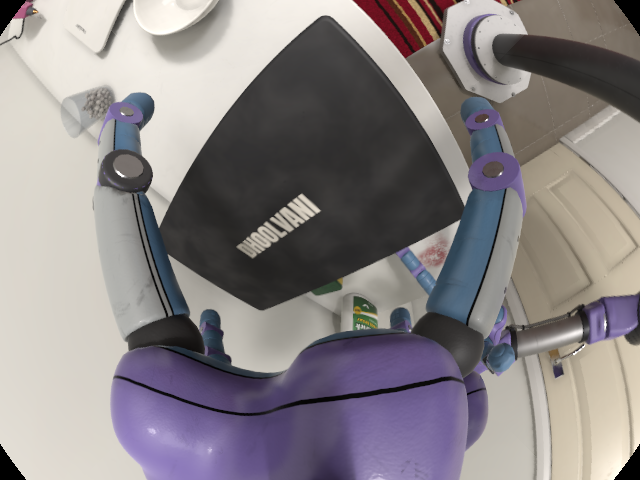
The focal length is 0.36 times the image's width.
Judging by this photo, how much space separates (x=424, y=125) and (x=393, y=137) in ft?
0.450

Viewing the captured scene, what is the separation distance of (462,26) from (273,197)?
1096 millimetres

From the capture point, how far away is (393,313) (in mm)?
218

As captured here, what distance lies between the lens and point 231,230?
223 mm

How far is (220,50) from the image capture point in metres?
0.184

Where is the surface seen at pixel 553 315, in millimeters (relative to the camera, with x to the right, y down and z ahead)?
(887, 287, 506)

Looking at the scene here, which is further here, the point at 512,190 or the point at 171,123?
the point at 171,123

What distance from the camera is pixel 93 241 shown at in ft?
0.726

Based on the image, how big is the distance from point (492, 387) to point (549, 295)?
0.428 metres

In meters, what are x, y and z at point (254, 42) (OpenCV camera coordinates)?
(-0.073, -0.219, 0.180)

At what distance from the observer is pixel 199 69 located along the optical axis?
0.199m

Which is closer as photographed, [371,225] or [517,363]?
[371,225]

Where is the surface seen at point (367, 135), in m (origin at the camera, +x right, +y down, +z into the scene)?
(0.033, -0.072, 0.144)

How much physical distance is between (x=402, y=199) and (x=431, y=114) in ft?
0.462

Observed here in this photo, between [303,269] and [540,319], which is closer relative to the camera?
[303,269]

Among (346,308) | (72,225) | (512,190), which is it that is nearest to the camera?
(512,190)

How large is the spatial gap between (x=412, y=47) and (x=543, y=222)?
3.236 ft

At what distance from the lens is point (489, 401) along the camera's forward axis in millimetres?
522

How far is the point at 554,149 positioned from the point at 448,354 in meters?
1.645

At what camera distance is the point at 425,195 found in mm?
173

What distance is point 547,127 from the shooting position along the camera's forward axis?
2.360 ft

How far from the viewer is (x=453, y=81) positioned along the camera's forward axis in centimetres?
73.3

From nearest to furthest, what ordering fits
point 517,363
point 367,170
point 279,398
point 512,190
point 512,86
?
1. point 279,398
2. point 512,190
3. point 367,170
4. point 517,363
5. point 512,86
